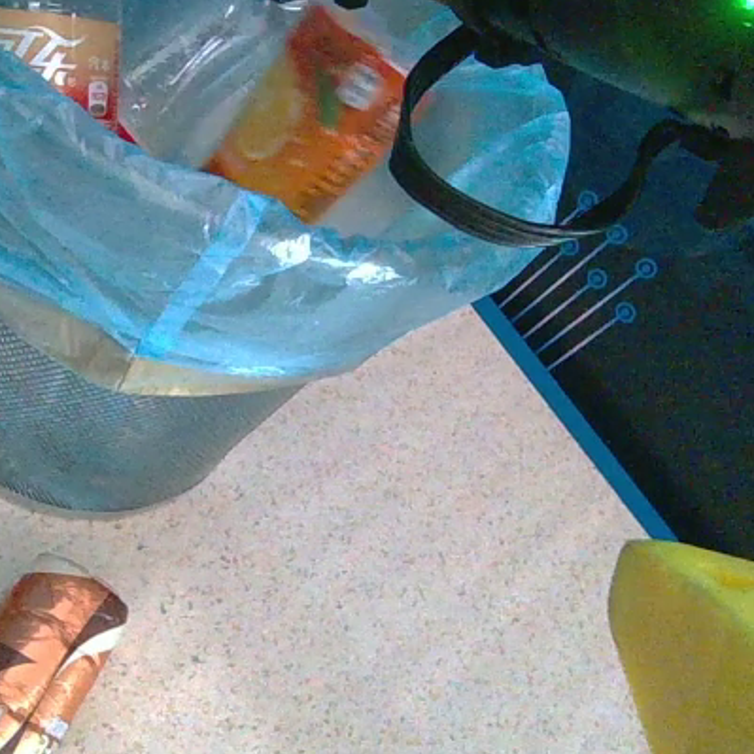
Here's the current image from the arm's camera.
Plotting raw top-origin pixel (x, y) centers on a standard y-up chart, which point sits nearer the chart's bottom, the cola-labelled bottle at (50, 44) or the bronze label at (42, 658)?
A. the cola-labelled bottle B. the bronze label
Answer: A
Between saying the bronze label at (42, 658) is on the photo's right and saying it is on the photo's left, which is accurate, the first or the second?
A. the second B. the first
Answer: A
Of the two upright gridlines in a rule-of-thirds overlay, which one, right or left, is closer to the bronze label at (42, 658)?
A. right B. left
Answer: B
